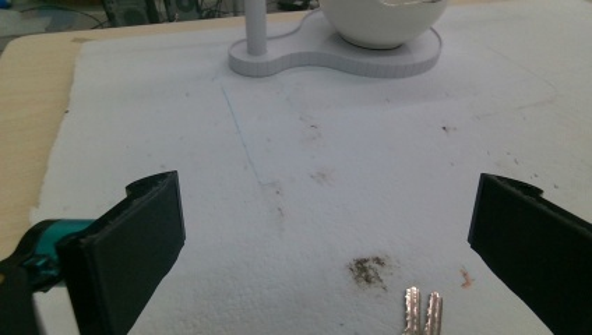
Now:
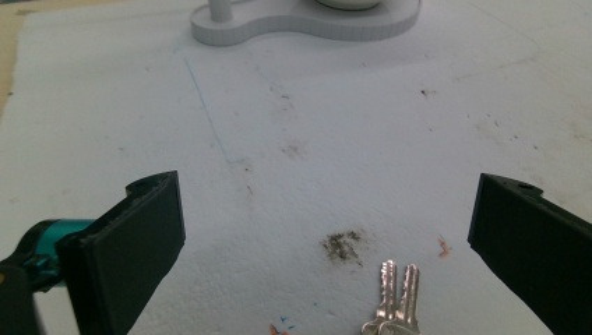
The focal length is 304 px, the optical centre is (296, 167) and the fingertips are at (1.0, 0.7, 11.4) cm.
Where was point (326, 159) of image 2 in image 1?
[352, 187]
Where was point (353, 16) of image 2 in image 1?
[378, 54]
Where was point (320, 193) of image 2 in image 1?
[346, 218]
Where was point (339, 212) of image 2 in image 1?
[365, 238]
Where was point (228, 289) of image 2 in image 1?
[259, 304]
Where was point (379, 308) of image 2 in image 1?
[404, 333]
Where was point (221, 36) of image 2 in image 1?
[255, 68]
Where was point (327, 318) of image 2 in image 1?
out of view
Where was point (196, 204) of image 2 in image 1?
[230, 222]
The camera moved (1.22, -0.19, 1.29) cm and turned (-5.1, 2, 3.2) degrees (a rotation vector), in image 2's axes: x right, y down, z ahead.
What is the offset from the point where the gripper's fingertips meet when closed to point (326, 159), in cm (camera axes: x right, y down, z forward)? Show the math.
In image 1: (352, 187)
Lens distortion: small
Corrected for the turn = (352, 187) rotated by (5.1, -2, -3.2) degrees = (341, 157)
Parallax in x = 341 - 326 = 15 px
Pixels from centre = 341 - 296 = 45 px
Depth = (focal length × move right - pixels from centre × move ahead) / parallax = (304 × 1.22 - 45 × 1.29) / 15 = (370.88 - 58.05) / 15 = 312.83 / 15 = 20.9 cm
Right of the camera = (x - centre x) × depth / focal length = (326 - 296) × 20.9 / 304 = 2.1 cm
Down from the camera = (y - centre y) × depth / focal length = (159 - 167) × 20.9 / 304 = -0.5 cm
Offset = (right, down, depth) - fingertips = (2.1, -0.5, 20.9) - (1.0, 0.7, 11.4) = (1.1, -1.2, 9.5) cm
If I closed now, would that point be between the fingertips? no
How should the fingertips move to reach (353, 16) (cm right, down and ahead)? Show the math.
In image 1: (378, 54)
Lens distortion: small
Corrected for the turn = (378, 54) rotated by (5.1, -2, -3.2) degrees = (362, 19)
Parallax in x = 362 - 353 = 9 px, too small to triangulate
Estimated depth ≈ 30.2 cm
Right of the camera ≈ 5.8 cm
Down from the camera ≈ -15.2 cm
Offset = (right, down, depth) - fingertips = (5.8, -15.2, 30.2) - (1.0, 0.7, 11.4) = (4.8, -15.9, 18.8) cm
If I closed now, would that point be between the fingertips? no
